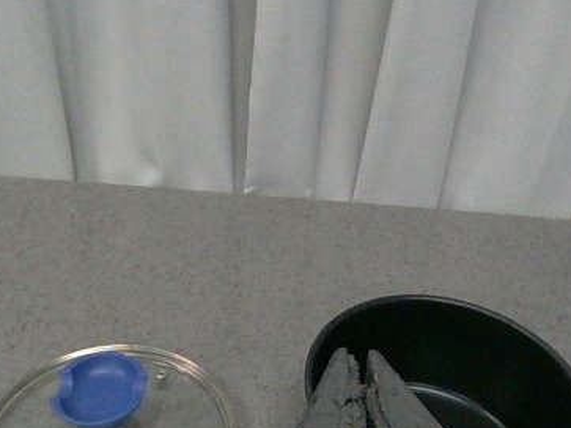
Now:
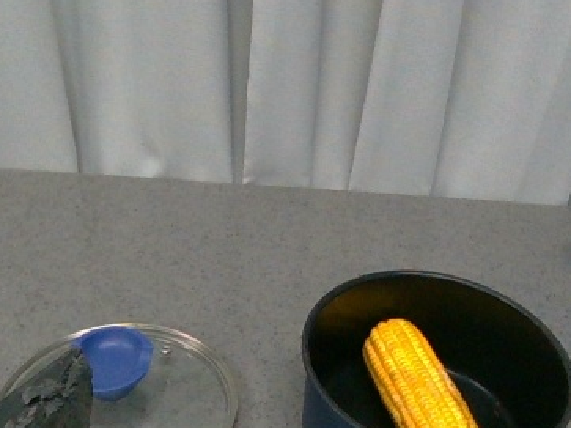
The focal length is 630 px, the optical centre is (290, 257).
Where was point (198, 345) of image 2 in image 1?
[196, 369]
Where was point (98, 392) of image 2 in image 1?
[87, 425]
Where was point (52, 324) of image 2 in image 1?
[43, 344]
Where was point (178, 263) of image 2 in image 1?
[176, 279]
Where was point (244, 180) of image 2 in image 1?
[245, 190]
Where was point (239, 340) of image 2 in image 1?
[239, 363]
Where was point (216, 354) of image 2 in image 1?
[214, 379]
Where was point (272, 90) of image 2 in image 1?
[276, 99]
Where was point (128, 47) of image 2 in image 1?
[126, 53]
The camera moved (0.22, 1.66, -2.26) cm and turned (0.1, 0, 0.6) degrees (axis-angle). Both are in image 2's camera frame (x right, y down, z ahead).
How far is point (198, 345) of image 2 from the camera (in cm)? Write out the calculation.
Match in image 1: (196, 369)
Lens distortion: small
Corrected for the turn = (196, 369) rotated by (-0.1, 0, -0.6) degrees = (197, 371)
Disparity in y = 371 - 345 = 26 px
Pixels from centre = 371 - 257 = 114 px
Depth = (focal length × move down - pixels from centre × move ahead) / disparity = (630 × 1.66 - 114 × (-2.26)) / 26 = (1045.8 - (-257.64)) / 26 = 1303.44 / 26 = 50.1 cm
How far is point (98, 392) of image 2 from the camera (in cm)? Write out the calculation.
Match in image 1: (87, 425)
Lens distortion: small
Corrected for the turn = (87, 425) rotated by (-0.1, 0, -0.6) degrees = (89, 428)
Disparity in y = 428 - 392 = 36 px
Pixels from centre = 428 - 257 = 171 px
Depth = (focal length × move down - pixels from centre × move ahead) / disparity = (630 × 1.66 - 171 × (-2.26)) / 36 = (1045.8 - (-386.46)) / 36 = 1432.26 / 36 = 39.8 cm
